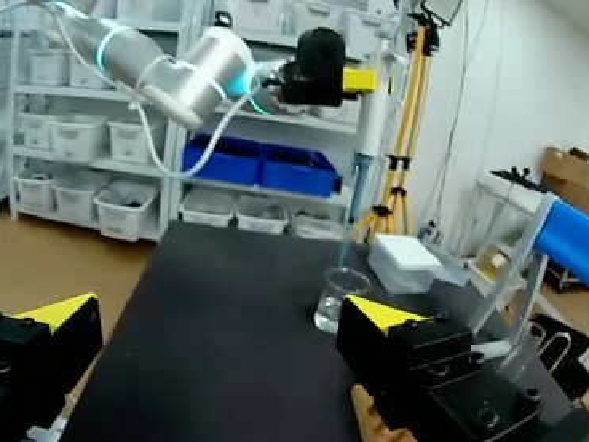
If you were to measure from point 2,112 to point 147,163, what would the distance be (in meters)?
1.435

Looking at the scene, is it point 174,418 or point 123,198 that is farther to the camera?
point 123,198

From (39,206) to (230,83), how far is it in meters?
1.963

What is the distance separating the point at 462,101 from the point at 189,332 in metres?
2.709

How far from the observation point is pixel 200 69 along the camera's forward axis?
1.550ft

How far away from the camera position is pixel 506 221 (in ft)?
9.061

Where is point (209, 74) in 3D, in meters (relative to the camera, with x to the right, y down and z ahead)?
(-0.127, -0.230, 0.480)

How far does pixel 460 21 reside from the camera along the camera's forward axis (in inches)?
84.28

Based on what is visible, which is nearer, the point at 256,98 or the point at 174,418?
the point at 174,418

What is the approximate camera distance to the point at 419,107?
1.960 m

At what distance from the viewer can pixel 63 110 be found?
6.422ft

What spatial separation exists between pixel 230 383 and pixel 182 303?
0.162 m

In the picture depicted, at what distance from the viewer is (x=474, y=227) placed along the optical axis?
2734mm

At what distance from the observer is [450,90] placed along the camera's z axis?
2334mm

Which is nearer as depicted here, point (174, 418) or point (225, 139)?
point (174, 418)

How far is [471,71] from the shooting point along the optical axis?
2.299 meters

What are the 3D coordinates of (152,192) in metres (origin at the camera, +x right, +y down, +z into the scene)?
(-0.888, -0.173, 1.977)
